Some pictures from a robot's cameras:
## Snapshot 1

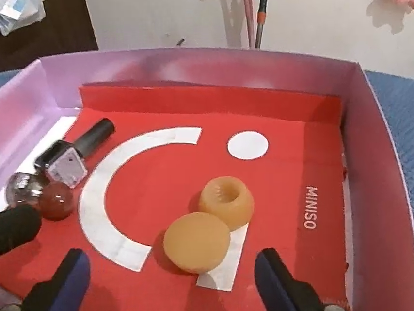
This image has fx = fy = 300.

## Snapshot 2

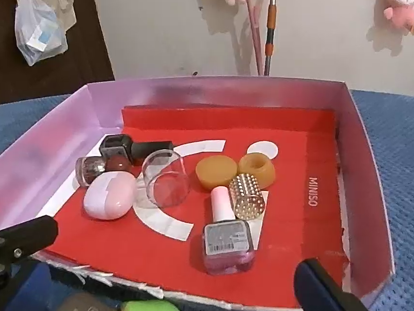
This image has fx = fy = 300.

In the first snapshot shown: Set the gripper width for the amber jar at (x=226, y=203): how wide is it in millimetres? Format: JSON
{"result_mm": 35}
